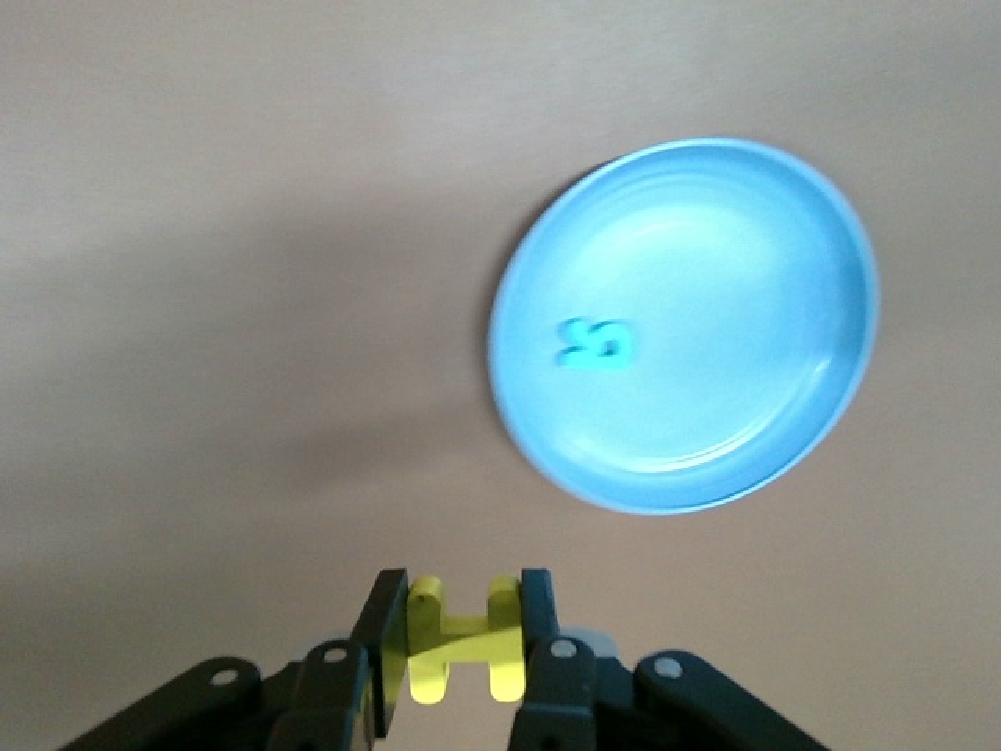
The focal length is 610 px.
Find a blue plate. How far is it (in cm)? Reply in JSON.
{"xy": [682, 324], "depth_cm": 32.2}
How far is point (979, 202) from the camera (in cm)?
31.9
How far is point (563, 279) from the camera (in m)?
0.306
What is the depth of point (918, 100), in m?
0.298
